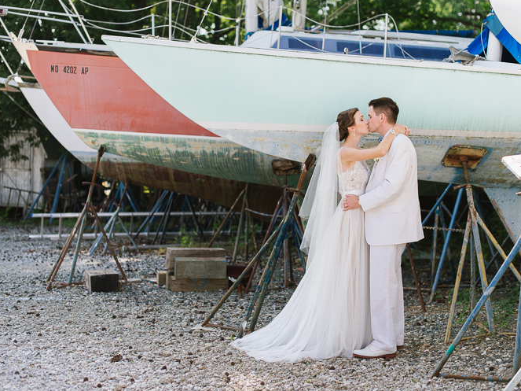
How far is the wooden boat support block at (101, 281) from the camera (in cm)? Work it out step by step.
Edge pixels: (85, 280), (118, 280)
Physical size ≈ 35.1 cm
Size in the image = 118 - 85 = 33 px
Focal length ≈ 520 px
Distance = focal length * physical size / size in the image = 520 * 35.1 / 33 = 553.1 cm
